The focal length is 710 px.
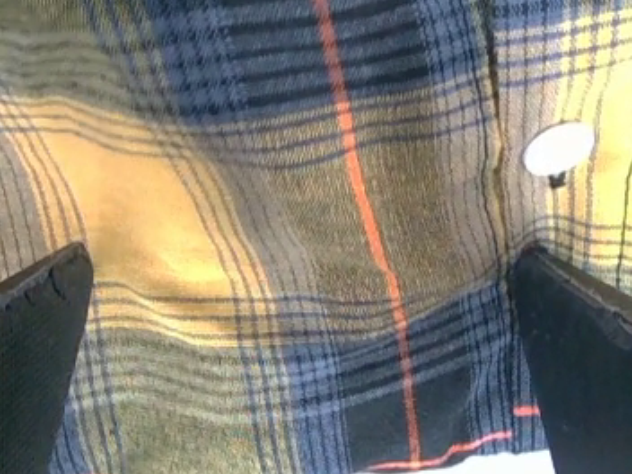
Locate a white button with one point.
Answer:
(559, 149)

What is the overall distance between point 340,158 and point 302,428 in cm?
7.1

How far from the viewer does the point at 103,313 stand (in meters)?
0.165

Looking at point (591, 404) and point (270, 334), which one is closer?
point (591, 404)

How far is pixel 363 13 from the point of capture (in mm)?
128

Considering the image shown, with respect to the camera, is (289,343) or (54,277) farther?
(289,343)

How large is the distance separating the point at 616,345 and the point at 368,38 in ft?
0.225

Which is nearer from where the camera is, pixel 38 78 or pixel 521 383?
pixel 38 78

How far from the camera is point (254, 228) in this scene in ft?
0.496

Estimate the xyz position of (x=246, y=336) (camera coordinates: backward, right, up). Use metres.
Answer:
(-0.165, -0.016, -0.023)

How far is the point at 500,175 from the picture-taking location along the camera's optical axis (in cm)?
14.4

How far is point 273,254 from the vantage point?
155 mm

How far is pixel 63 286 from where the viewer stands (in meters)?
0.134

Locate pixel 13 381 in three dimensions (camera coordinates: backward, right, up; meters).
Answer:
(-0.112, -0.047, -0.022)

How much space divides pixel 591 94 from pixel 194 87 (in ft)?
0.253

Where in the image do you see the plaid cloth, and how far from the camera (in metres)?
(288, 61), 0.133 metres

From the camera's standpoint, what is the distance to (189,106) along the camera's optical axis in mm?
137

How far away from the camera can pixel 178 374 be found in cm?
17.2

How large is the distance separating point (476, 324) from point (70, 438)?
100mm
